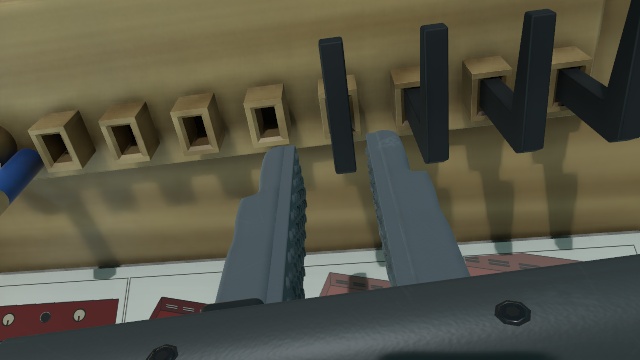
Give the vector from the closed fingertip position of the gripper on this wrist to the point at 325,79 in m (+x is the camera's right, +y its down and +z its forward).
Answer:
(-0.003, -0.029, 0.002)

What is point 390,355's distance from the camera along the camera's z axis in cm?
6.6

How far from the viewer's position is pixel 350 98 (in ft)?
0.731

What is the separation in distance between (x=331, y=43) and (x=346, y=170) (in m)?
0.047

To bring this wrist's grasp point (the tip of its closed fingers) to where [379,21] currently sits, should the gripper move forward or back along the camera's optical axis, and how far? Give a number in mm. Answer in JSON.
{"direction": "forward", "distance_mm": 58}

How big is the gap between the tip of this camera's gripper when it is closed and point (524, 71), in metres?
0.072

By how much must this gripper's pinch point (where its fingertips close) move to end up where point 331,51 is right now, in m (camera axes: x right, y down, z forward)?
(-0.001, -0.037, -0.002)

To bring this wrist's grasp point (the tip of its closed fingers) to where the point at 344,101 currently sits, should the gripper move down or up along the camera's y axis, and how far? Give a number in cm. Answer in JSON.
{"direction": "up", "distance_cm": 2.2}

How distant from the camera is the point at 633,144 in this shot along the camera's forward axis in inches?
10.54

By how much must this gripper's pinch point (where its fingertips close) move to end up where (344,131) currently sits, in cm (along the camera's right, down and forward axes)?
(0.4, -1.2, 1.2)

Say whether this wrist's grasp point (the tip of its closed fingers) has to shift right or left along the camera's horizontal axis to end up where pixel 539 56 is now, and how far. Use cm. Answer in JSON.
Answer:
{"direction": "right", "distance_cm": 6.7}

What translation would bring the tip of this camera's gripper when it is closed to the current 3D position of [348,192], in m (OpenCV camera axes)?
(0.012, 0.012, 0.119)

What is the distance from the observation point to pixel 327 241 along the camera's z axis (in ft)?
0.992

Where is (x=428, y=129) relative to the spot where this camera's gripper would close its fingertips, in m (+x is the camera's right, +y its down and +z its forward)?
(0.034, -0.013, 0.011)

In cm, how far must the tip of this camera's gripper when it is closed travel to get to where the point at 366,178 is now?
11.6

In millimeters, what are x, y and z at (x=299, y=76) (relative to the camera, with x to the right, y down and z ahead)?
(-10, -49, 235)

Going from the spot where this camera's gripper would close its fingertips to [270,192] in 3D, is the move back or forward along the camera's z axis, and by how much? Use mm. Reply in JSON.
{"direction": "back", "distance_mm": 31}

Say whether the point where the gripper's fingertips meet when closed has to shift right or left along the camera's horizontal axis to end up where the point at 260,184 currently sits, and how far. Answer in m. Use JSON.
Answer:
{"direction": "left", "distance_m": 0.022}
